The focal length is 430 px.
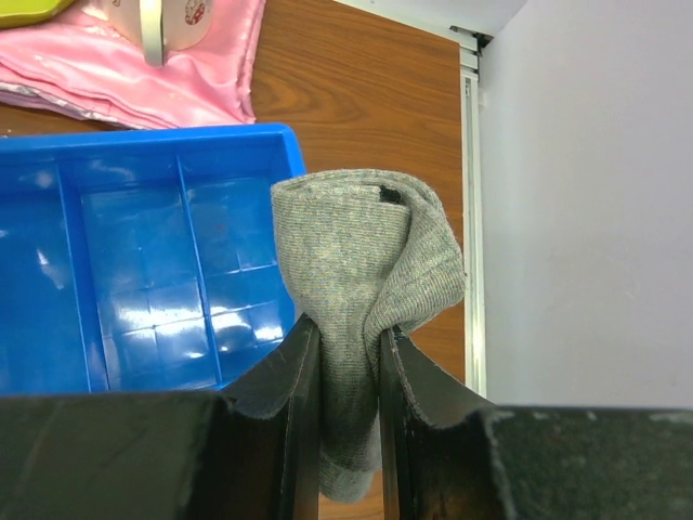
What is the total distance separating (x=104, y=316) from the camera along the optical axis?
341 millimetres

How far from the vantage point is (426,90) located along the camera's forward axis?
51.3 centimetres

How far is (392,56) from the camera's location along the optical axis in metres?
0.51

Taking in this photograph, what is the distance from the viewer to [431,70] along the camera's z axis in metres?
0.52

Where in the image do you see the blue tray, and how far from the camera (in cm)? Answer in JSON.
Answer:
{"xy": [162, 139], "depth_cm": 31.8}

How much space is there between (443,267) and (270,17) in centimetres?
45.3

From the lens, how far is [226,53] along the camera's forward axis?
40.7 cm

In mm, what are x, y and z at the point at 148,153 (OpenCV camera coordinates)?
(-161, -88, 329)

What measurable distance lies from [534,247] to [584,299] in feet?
0.28

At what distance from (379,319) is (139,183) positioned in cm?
32.3

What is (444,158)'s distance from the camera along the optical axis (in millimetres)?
499

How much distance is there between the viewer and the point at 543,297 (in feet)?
1.41

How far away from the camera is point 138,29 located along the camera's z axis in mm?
375

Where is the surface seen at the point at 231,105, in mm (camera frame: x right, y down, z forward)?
(-117, -152, 401)

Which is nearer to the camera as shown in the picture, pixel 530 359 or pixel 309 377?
pixel 309 377

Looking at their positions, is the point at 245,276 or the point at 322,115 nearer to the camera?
the point at 245,276

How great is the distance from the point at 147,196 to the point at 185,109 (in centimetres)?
8.9
